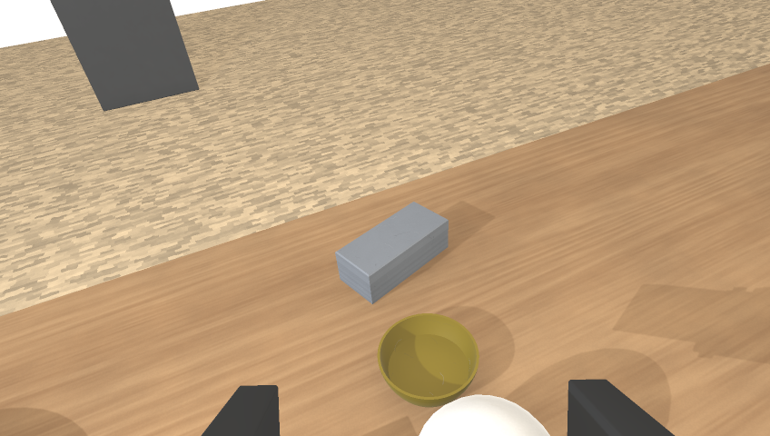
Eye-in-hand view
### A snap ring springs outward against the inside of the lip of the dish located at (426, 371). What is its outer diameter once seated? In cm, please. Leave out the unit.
4.8

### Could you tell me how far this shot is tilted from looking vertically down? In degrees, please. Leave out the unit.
52

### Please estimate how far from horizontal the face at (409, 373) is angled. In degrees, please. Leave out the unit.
0

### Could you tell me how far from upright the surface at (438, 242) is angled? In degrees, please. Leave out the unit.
0

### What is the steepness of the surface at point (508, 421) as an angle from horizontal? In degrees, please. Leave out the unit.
22

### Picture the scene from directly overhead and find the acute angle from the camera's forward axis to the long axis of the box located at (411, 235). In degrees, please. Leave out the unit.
50

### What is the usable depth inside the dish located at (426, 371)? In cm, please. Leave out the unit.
1.2

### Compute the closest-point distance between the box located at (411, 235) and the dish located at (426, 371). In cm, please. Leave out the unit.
2.9

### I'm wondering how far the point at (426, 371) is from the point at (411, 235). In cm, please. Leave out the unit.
8.5

